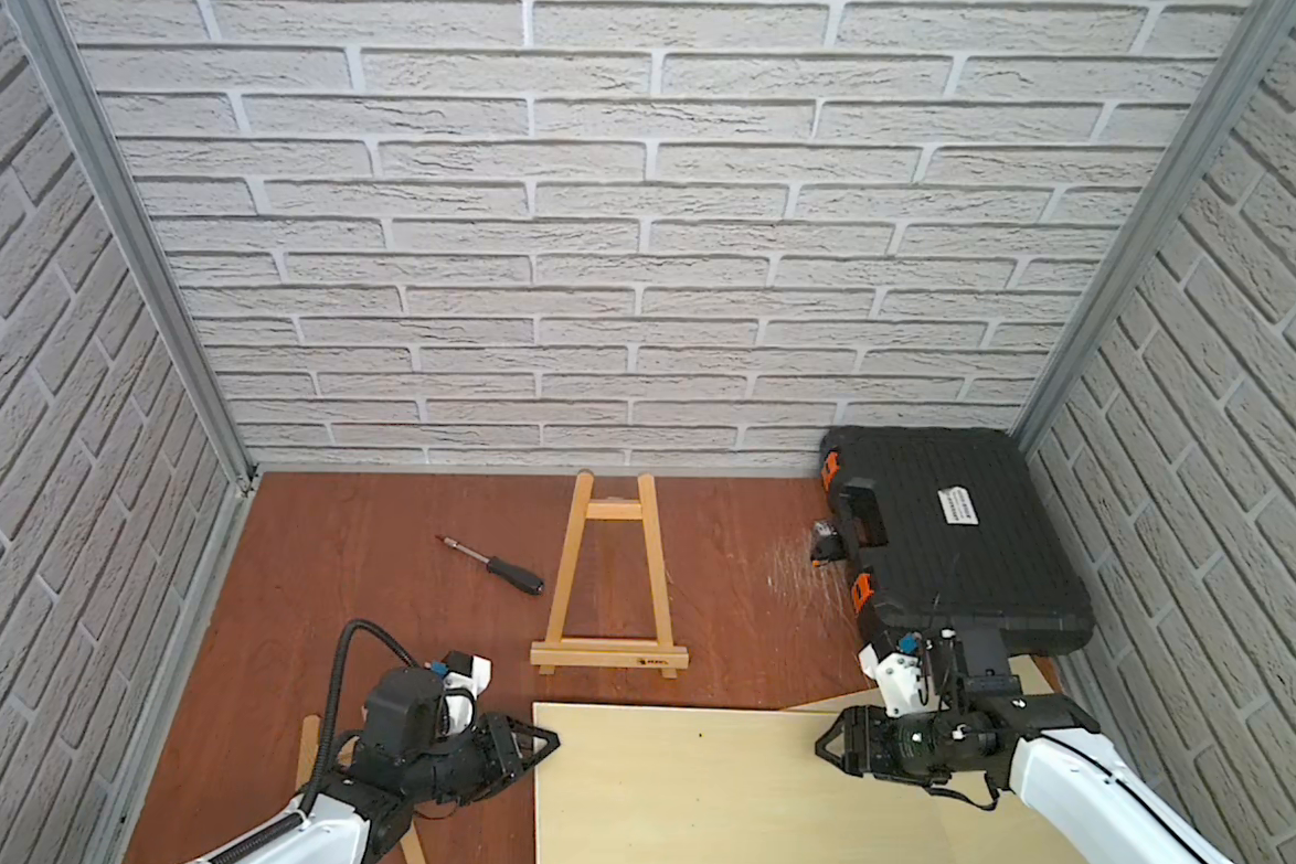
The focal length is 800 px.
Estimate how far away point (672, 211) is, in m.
0.952
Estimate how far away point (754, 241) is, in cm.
98.4
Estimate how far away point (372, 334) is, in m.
1.096
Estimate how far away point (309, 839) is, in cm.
57.4
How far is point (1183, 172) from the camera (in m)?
0.877
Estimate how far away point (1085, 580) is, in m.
1.039
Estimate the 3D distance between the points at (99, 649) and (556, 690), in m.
0.529
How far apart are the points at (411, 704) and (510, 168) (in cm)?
61.9
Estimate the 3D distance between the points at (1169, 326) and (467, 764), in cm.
92.8
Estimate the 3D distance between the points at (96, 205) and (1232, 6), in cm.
119.5
